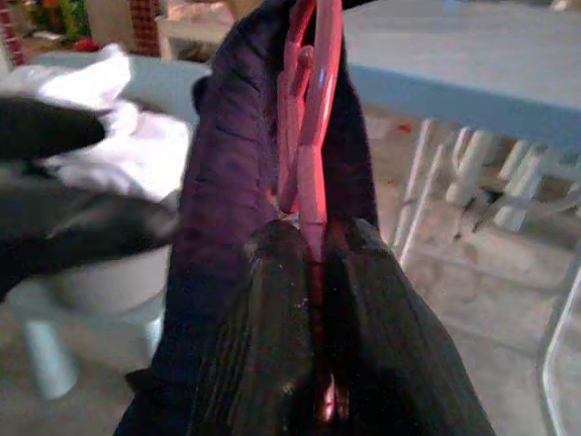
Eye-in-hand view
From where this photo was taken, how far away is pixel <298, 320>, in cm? About 6.2 cm.
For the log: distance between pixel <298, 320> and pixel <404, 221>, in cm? ~94.4 cm
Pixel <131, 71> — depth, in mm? I'd estimate 727 mm.
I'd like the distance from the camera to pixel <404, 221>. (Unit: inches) I'd estimate 38.1 in.
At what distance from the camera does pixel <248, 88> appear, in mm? 159 mm, roughly.
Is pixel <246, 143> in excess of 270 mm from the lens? no
